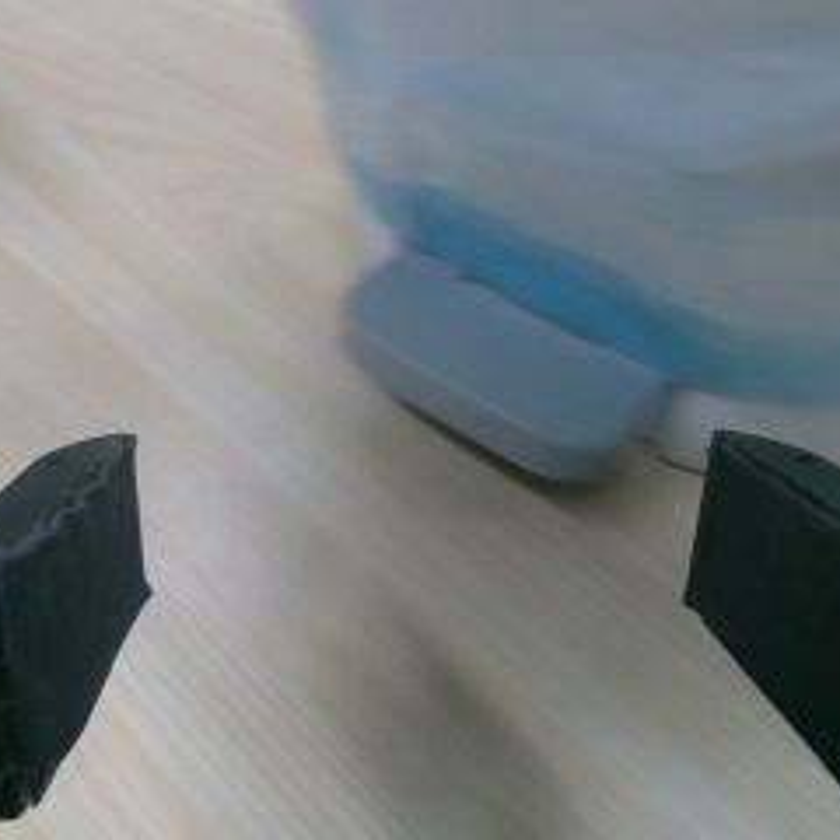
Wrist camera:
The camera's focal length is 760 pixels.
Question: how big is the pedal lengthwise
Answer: 6.6 cm

